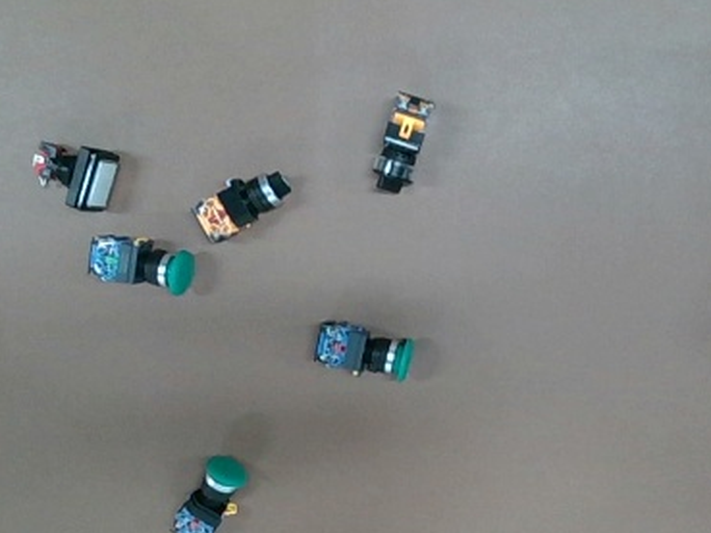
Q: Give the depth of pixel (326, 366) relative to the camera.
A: 65.2 centimetres
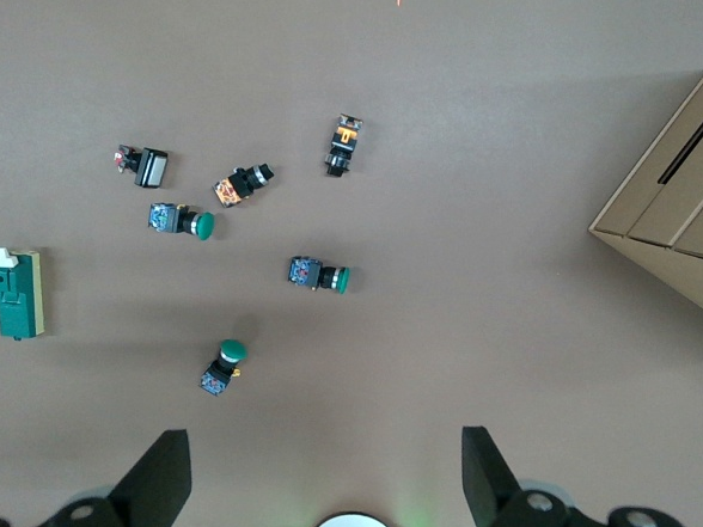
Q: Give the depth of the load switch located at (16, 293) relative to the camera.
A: 63.3 centimetres
